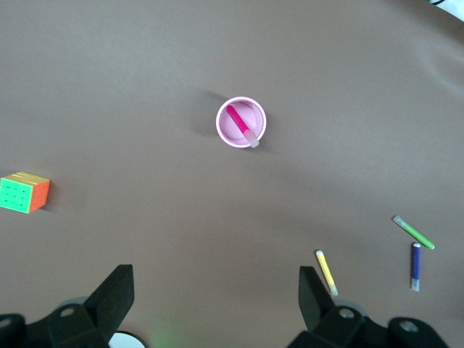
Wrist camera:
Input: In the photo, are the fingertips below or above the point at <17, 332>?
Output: Above.
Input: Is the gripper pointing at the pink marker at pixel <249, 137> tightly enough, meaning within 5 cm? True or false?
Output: False.
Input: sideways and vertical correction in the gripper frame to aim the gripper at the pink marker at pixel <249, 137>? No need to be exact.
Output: 1 in to the right, 4 in up.
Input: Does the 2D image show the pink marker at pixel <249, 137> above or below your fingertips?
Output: Above.
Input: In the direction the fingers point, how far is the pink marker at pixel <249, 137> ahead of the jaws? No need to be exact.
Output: Approx. 14 in.
